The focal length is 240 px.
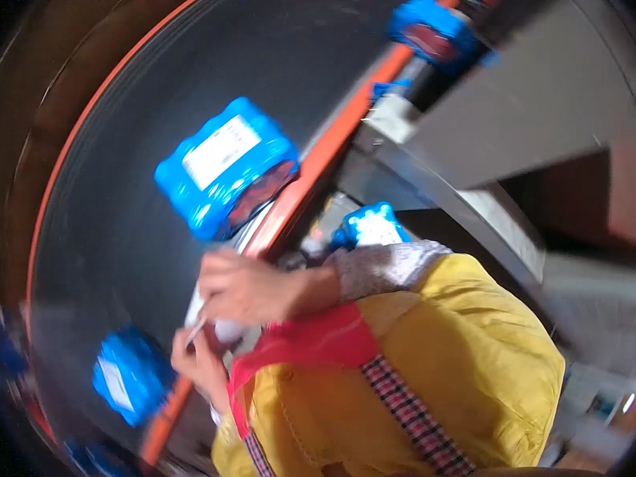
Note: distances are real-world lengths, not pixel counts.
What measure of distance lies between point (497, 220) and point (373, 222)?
0.407 m

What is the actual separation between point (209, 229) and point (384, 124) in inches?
18.35

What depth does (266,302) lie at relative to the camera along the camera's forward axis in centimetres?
25.2

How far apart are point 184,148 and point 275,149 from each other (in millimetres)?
176

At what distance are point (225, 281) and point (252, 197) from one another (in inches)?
8.90

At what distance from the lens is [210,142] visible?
0.384 m

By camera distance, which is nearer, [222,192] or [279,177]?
[222,192]

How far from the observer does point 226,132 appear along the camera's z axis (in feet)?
1.265

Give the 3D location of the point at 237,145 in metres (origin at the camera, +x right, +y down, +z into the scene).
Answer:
(-0.140, -0.158, 0.382)

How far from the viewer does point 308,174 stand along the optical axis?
54.2cm

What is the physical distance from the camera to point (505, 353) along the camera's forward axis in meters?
0.121

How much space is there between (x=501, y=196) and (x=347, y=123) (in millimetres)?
506

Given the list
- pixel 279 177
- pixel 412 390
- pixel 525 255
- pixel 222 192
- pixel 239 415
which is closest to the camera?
pixel 412 390

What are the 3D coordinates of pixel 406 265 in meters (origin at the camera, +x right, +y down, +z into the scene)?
(0.118, 0.036, 0.311)

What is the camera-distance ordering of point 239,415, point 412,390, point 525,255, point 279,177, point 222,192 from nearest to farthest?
1. point 412,390
2. point 239,415
3. point 222,192
4. point 279,177
5. point 525,255

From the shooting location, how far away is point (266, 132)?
39.7 cm

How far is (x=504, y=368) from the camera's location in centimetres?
11.5

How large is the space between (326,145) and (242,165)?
0.234m

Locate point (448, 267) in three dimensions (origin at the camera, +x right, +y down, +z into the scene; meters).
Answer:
(0.146, 0.034, 0.245)

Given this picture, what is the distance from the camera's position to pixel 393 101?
549 millimetres

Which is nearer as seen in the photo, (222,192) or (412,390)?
(412,390)

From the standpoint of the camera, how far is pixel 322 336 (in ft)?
0.822

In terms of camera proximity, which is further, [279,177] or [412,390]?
[279,177]
